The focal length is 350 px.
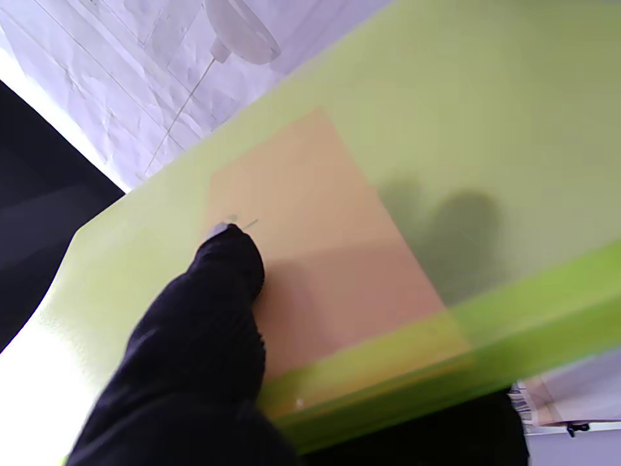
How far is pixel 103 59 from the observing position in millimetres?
641

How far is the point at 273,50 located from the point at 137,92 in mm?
289

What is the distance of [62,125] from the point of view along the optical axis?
767mm

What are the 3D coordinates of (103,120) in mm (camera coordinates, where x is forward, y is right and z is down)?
(723, -438, -238)

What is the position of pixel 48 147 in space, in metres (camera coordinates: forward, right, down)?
(2.467, -1.915, -0.623)

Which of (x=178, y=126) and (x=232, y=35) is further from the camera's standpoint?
(x=178, y=126)

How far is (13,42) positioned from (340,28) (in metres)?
0.663

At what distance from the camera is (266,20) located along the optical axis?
53.9cm

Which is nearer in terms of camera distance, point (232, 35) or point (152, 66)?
point (232, 35)

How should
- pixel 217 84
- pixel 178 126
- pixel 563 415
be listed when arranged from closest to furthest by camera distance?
pixel 217 84 → pixel 178 126 → pixel 563 415

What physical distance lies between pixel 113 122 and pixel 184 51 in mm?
246

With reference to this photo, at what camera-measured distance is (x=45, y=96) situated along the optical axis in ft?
2.408

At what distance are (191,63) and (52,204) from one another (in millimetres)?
2109

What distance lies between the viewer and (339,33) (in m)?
0.536

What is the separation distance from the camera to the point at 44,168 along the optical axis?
238.8cm

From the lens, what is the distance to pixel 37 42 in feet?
2.177

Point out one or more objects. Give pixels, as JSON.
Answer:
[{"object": "receipt", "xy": [326, 258]}, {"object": "folder", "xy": [336, 233]}]

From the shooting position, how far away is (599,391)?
2.229 feet
